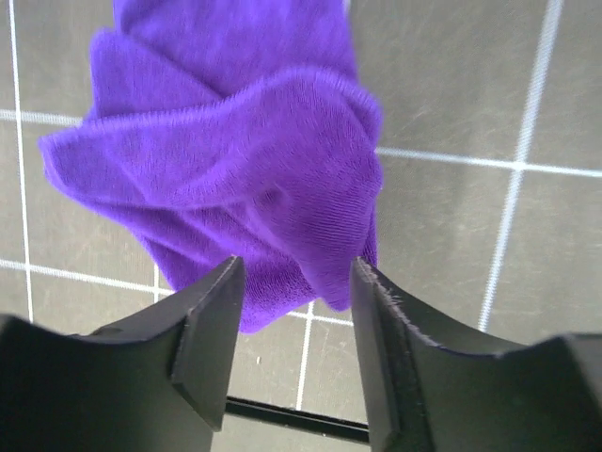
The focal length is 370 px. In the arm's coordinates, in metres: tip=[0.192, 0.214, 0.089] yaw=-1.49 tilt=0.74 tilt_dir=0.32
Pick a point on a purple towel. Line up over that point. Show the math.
Purple towel: at (224, 141)
Going straight down, the gripper lands at: (309, 254)
Gap right in the image ≈ -0.046 m
Gap up in the image ≈ 0.053 m
Image right, in the arm's axes = (cos(yaw), sin(yaw)) = (cos(-1.49), sin(-1.49)) = (0.081, -0.997)
Image up, in the arm's axes = (-sin(yaw), cos(yaw)) = (0.997, 0.081)
Move = gap right × image right + gap up × image up = -0.046 × (0.081, -0.997) + 0.053 × (0.997, 0.081) = (0.049, 0.050) m
New position = tip + move = (0.192, 0.214) + (0.049, 0.050) = (0.241, 0.264) m
Distance to move = √(0.049² + 0.050²) = 0.070 m
Already lined up (within 0.02 m)? 0.070 ≥ 0.02, so no
